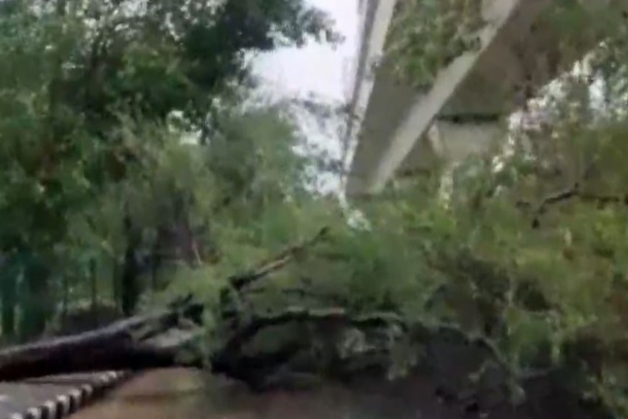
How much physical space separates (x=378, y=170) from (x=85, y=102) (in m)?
3.14

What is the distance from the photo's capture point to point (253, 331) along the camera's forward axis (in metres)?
7.78

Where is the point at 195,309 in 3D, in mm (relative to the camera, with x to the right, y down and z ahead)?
(-685, 581, 7939)

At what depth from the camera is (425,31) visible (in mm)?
6107

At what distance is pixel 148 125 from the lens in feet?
41.7

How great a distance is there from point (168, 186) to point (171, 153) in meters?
0.29

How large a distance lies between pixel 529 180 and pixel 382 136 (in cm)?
794

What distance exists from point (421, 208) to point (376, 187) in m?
1.28

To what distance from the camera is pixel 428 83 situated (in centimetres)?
647

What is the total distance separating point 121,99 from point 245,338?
5.69 metres

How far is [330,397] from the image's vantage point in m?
7.78

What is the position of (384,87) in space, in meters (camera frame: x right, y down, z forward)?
(0.57, -1.00, 11.14)

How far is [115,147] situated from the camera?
12564 millimetres

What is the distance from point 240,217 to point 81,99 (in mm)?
3589

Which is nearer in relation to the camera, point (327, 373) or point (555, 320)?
point (555, 320)

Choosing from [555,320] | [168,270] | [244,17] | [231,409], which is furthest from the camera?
[244,17]

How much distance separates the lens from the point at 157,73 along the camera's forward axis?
13.2m

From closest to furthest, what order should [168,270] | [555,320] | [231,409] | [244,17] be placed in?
[555,320] < [231,409] < [168,270] < [244,17]

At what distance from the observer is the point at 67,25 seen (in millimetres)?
12021

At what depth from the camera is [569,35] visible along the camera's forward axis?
226 inches

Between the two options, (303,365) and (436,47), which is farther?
(303,365)

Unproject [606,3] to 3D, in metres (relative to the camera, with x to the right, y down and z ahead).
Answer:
(1.25, -0.88, 5.82)

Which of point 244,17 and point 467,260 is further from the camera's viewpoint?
point 244,17
